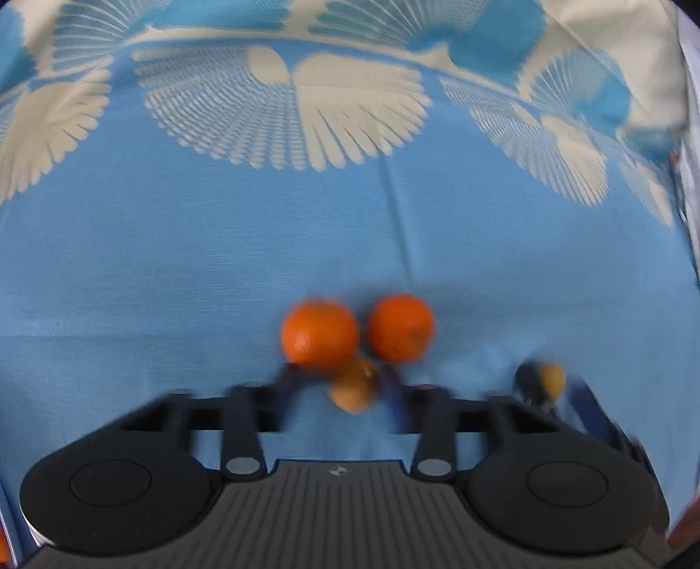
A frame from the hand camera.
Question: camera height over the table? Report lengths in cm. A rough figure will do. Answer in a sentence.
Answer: The camera is at 17 cm.

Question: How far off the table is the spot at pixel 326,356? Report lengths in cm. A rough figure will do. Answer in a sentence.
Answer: It's 2 cm up.

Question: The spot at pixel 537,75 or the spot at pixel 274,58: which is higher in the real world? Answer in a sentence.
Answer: The spot at pixel 537,75 is higher.

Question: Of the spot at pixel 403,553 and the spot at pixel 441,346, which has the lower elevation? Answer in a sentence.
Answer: It's the spot at pixel 441,346.

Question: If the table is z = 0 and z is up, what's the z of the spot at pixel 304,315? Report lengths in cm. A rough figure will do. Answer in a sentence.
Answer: It's 2 cm up.

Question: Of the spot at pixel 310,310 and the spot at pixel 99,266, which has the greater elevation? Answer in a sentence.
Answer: The spot at pixel 310,310 is higher.

